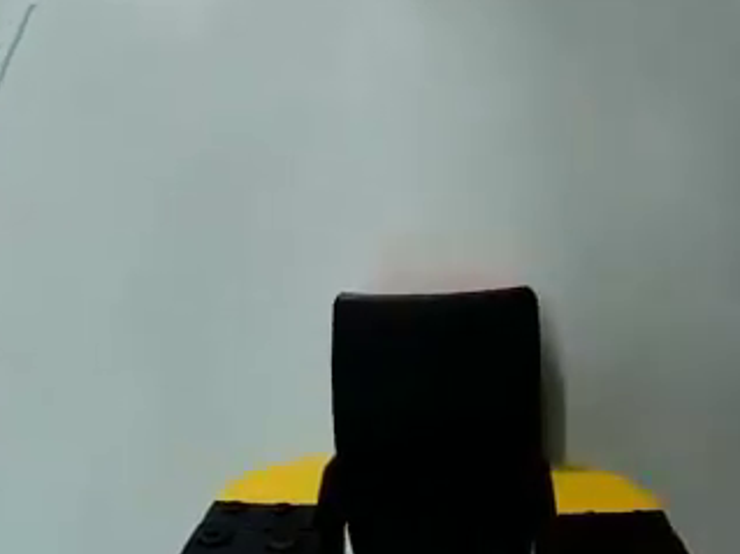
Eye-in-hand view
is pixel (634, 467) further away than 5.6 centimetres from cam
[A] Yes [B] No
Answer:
A
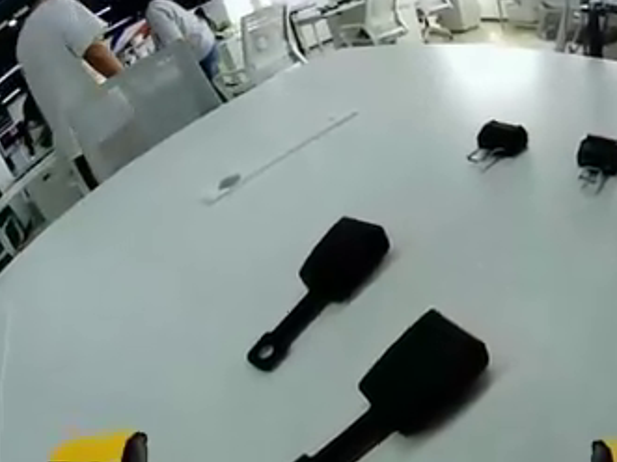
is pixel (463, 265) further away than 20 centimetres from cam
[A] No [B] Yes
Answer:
B
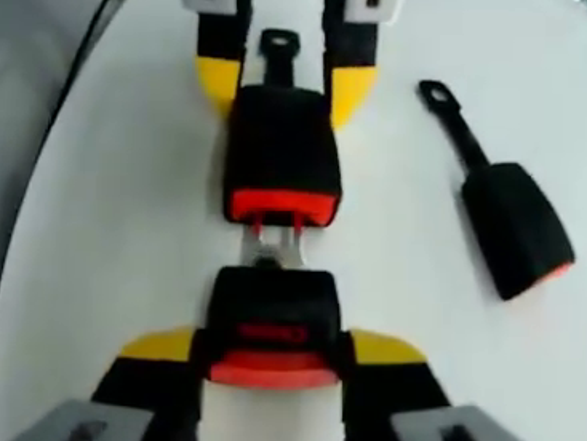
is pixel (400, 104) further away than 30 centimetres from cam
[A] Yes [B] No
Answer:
B
